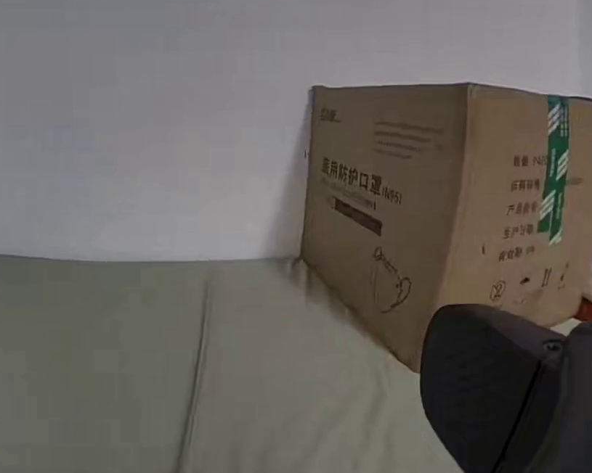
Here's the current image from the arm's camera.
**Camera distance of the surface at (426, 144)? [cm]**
Depth: 69.4 centimetres.

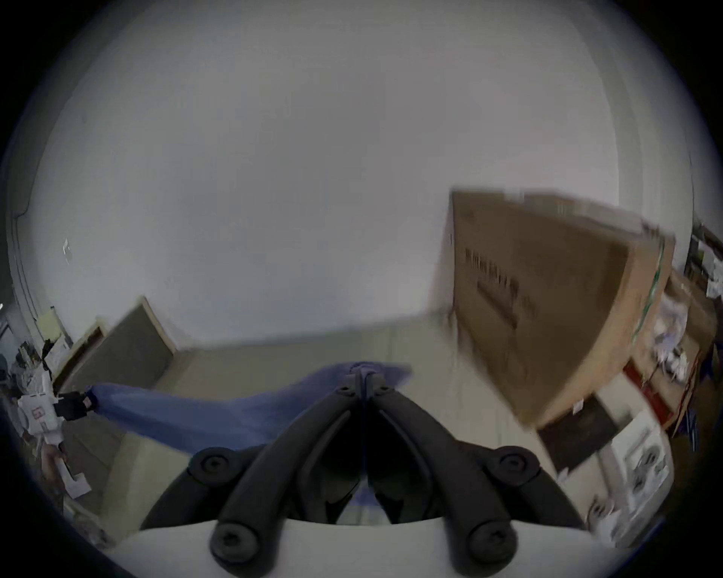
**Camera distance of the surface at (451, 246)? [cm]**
Depth: 73.6 centimetres.

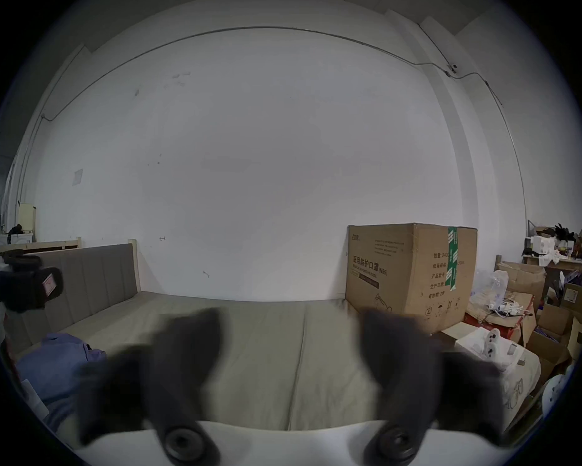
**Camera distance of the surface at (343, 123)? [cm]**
Depth: 109.7 centimetres.

